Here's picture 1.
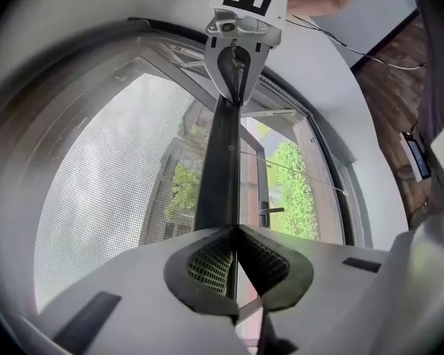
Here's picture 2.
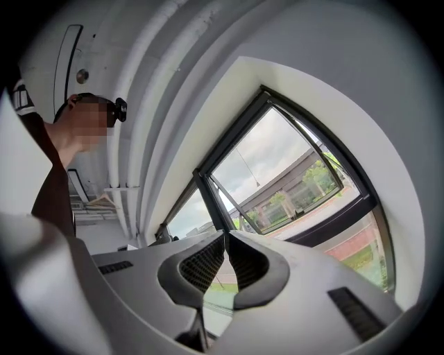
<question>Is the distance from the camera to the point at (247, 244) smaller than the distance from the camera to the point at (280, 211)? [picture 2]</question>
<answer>yep</answer>
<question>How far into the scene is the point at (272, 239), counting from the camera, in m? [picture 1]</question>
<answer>0.077 meters</answer>
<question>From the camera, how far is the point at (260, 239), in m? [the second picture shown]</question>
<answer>0.080 meters</answer>
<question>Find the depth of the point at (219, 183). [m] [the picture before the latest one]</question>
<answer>0.122 meters</answer>
